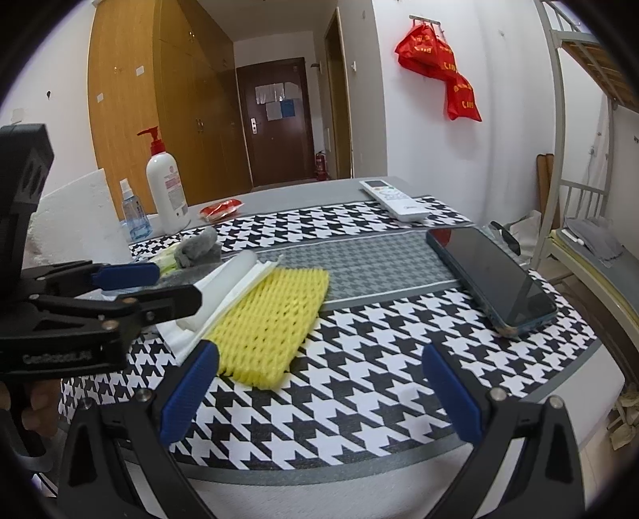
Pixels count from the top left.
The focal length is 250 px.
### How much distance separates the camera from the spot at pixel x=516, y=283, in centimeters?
17.0cm

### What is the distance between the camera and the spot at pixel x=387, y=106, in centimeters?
103.0cm

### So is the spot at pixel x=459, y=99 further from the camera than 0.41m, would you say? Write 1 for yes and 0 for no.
1

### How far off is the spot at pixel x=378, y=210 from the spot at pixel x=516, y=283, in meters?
0.233m

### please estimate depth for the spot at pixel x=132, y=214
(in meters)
0.370m

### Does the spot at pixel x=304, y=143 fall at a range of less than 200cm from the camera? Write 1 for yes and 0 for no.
0

